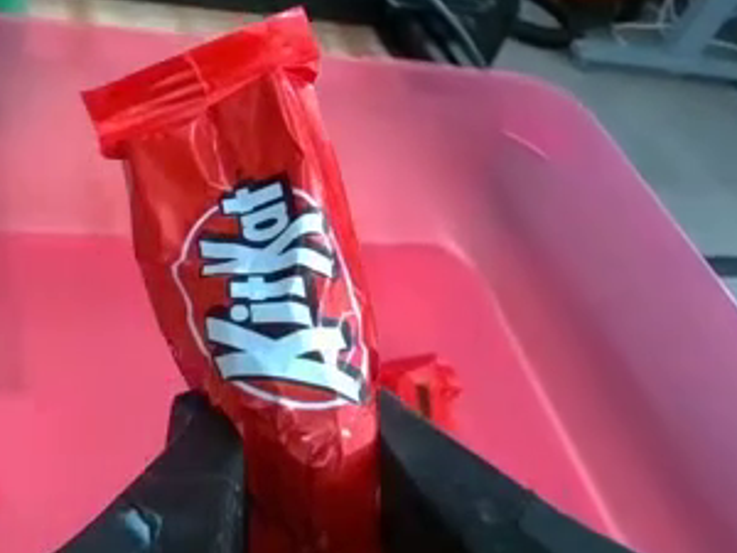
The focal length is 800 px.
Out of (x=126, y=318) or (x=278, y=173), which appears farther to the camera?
(x=126, y=318)

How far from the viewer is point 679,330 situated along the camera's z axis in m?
0.226

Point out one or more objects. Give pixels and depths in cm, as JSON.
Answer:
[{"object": "red-wrapped KitKat bar", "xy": [256, 286], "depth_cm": 9.1}]

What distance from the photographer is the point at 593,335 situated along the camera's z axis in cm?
25.5

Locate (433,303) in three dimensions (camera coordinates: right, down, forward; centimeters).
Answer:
(2.1, 0.9, 27.7)

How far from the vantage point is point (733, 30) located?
2877mm

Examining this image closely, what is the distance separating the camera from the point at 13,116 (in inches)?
8.21

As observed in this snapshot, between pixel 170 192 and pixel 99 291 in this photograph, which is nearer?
pixel 170 192

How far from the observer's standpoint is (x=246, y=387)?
8.7cm

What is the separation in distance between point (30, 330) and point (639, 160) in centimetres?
222.7

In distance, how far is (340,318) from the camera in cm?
9.1

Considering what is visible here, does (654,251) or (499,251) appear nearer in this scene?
(654,251)

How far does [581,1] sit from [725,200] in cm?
83.8

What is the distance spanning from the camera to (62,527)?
0.574ft

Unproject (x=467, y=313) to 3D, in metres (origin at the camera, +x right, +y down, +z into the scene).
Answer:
(0.032, 0.013, 0.279)

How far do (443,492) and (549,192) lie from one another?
20.4 centimetres

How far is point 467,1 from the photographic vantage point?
39.3cm
